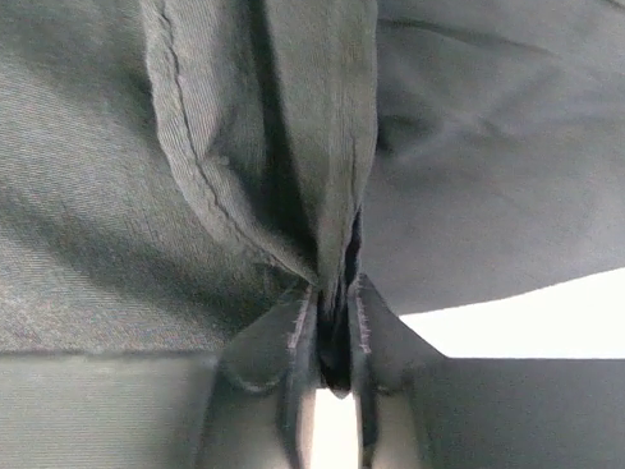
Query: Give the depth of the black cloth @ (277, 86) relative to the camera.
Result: roughly 14.4 centimetres
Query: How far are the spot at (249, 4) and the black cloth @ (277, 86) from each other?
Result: roughly 2.3 centimetres
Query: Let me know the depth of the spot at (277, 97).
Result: roughly 14.5 centimetres
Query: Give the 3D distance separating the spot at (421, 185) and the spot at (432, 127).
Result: roughly 2.3 centimetres
